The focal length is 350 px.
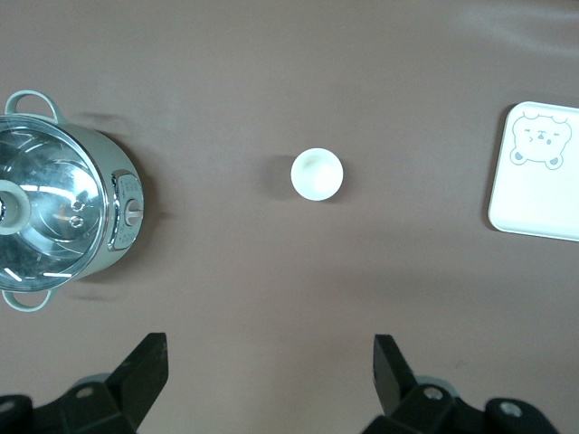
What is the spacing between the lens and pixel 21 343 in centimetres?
63.0

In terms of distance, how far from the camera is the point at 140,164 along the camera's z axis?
59.8cm

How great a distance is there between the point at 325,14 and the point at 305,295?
1.559ft

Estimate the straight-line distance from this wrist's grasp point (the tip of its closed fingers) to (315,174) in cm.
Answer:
40.3

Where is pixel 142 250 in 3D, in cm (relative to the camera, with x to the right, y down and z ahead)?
(-26.3, 5.3, 61.4)

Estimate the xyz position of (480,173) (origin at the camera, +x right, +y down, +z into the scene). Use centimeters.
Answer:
(32.6, -8.3, 60.3)

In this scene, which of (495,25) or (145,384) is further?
(495,25)

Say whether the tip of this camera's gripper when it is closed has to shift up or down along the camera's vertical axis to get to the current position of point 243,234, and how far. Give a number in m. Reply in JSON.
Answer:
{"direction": "up", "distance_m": 0.038}

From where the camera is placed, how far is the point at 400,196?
23.87 inches

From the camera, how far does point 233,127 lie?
0.592 m

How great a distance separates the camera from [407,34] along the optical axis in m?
0.578

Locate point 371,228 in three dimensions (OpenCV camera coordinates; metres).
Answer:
(0.138, 0.013, 0.612)

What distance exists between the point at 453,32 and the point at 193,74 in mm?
440

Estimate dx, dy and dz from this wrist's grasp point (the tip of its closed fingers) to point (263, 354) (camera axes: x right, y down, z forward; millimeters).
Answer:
(-42, 181, 470)

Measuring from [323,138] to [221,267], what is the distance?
0.933 ft

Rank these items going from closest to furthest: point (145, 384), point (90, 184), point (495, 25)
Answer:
1. point (145, 384)
2. point (90, 184)
3. point (495, 25)

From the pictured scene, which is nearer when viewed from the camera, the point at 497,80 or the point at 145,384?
the point at 145,384

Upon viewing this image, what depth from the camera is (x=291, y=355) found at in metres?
0.635

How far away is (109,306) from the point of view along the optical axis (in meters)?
0.624

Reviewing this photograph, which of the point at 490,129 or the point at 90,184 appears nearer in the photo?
the point at 90,184

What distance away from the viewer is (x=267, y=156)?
0.598 meters

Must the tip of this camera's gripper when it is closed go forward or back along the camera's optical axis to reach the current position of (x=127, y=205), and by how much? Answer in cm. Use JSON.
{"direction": "forward", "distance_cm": 34.9}

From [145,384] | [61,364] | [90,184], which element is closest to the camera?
[145,384]

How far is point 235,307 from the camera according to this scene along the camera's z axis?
0.625 metres

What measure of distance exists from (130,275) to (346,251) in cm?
38.4

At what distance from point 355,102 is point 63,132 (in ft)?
1.437

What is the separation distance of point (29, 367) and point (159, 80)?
56.7 centimetres
